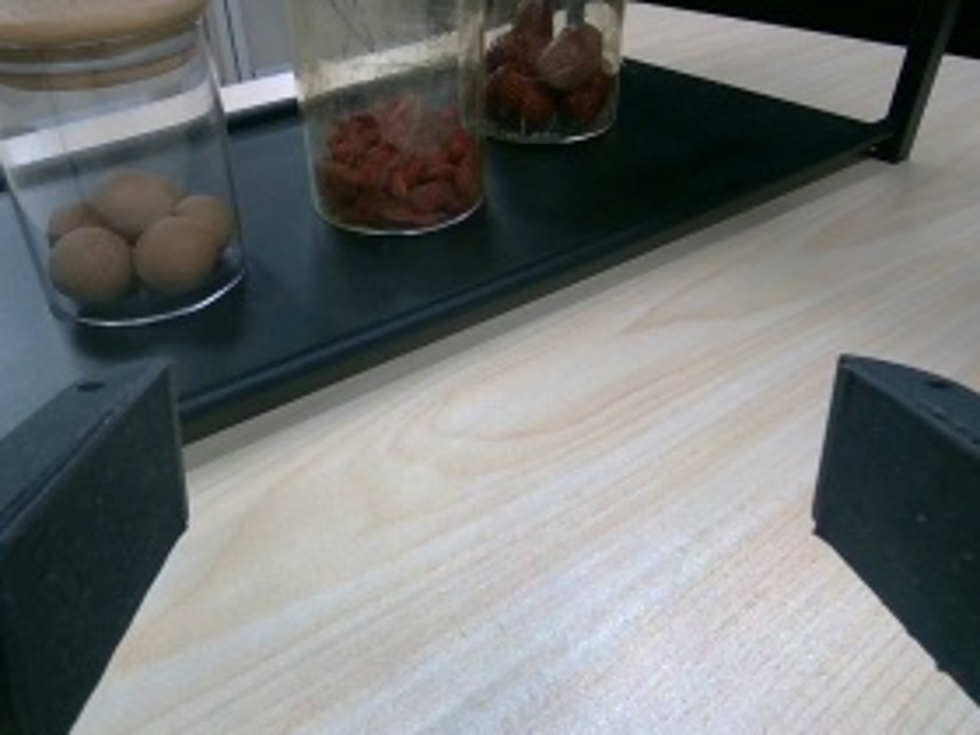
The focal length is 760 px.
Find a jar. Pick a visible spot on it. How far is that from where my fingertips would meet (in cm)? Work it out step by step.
Where the fingertips would meet: at (501, 386), depth ≈ 11.4 cm
Jar: at (85, 47), depth ≈ 18.1 cm
Ahead = object depth − fingertip depth = 18.1 − 11.4 = 6.7 cm
Right of the fingertips ≈ -9.4 cm
Down from the fingertips ≈ -7.7 cm
Total distance = √(ahead² + right² + down²) = √(6.7² + (-9.4)² + (-7.7)²) = 13.9 cm
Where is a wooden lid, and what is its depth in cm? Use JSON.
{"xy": [57, 12], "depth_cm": 18.4}
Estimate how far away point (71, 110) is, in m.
0.189
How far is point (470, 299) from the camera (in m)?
0.223
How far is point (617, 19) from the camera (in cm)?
30.5
